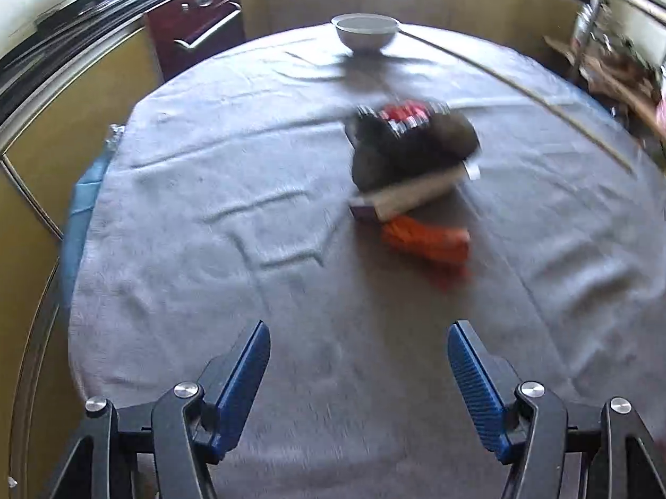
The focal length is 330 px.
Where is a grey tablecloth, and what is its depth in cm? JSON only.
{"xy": [250, 248], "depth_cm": 26.0}
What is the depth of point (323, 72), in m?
0.45
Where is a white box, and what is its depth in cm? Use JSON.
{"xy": [410, 196], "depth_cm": 25.2}
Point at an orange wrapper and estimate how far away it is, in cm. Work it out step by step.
Position in the image: (426, 241)
Endpoints: (381, 229), (469, 252)
Span in the image = √((469 - 381)² + (252 - 229)²) = 91 px
Real span ≈ 6.8 cm
Depth = focal length × real span / span in the image = 330 × 6.8 / 91 = 24.7 cm
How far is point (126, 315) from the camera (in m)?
0.22
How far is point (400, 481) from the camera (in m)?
0.16
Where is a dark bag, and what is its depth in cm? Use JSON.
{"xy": [410, 147], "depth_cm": 24.2}
